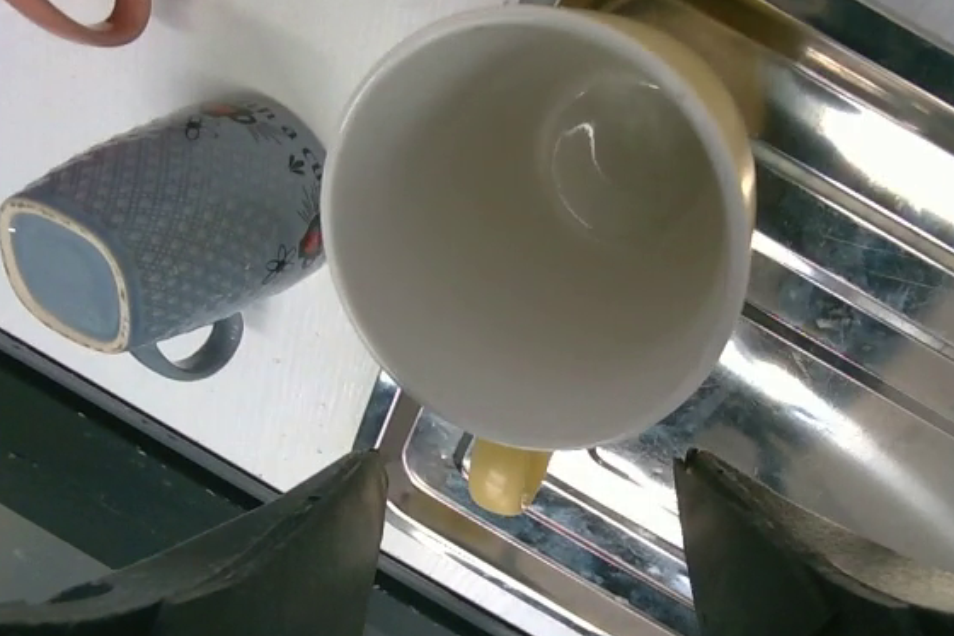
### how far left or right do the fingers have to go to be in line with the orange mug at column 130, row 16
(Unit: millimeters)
Left by 125 mm.

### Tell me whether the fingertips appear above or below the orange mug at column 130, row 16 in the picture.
Below.

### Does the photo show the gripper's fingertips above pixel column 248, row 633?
Yes.

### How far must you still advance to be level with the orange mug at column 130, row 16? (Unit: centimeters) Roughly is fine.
14 cm.

